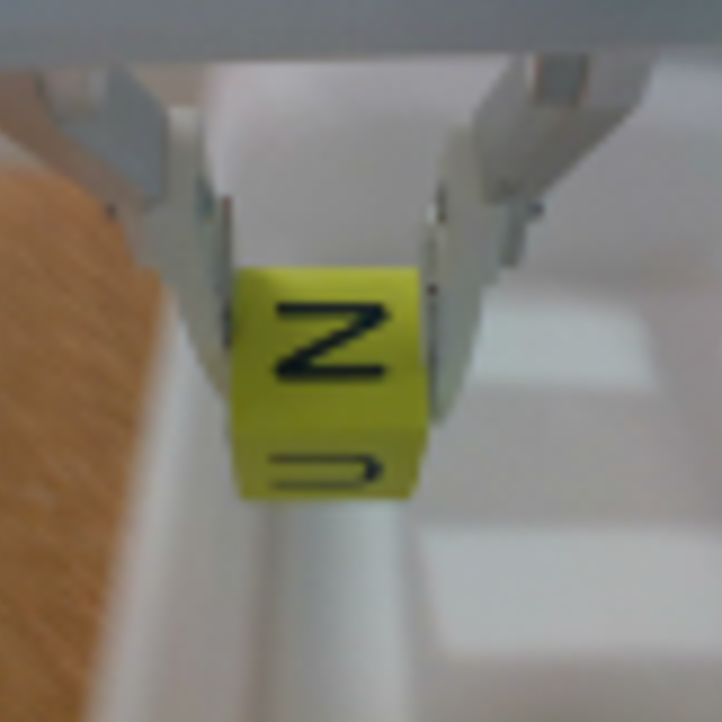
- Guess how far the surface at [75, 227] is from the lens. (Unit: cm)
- About 46.9 centimeters
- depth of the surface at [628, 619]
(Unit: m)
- About 0.324 meters
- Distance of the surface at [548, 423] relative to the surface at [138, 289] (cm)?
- About 19.8 centimeters
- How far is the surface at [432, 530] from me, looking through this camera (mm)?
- About 346 millimeters
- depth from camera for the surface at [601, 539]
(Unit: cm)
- About 34.7 centimeters
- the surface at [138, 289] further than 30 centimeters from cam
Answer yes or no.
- Yes
